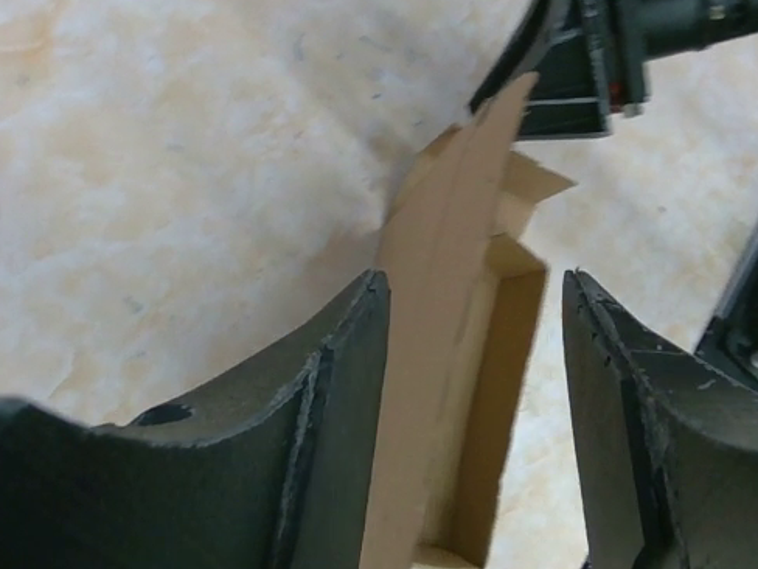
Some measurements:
forward reach from the jaw tips to the box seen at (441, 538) ... 1.8 centimetres.
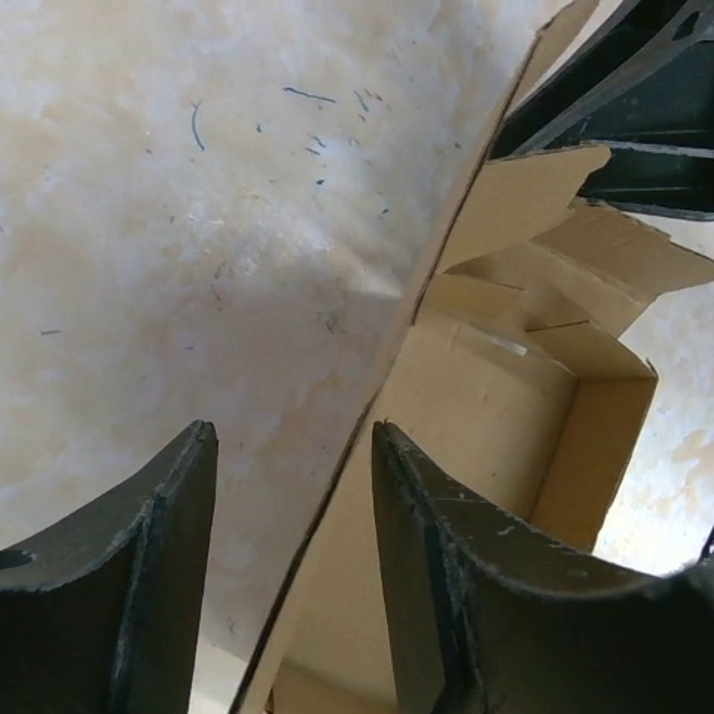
forward reach from the jaw tips to the box seen at (516, 390) ... 11.2 centimetres.
